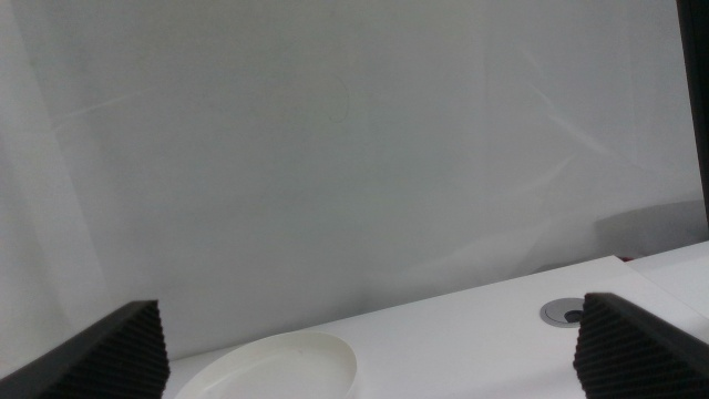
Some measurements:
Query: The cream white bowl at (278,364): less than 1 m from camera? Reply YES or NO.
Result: YES
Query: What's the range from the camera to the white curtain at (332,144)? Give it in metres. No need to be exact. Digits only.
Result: 0.57
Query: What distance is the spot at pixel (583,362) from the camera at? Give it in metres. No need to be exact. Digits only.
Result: 0.12
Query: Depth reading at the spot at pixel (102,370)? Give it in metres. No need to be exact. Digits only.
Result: 0.09
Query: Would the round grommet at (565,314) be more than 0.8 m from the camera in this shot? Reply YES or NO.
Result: NO
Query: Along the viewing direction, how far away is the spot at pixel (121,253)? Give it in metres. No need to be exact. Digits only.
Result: 0.58
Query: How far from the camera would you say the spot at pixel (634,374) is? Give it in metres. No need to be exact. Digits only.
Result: 0.10
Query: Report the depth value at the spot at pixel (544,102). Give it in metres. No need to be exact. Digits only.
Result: 0.60
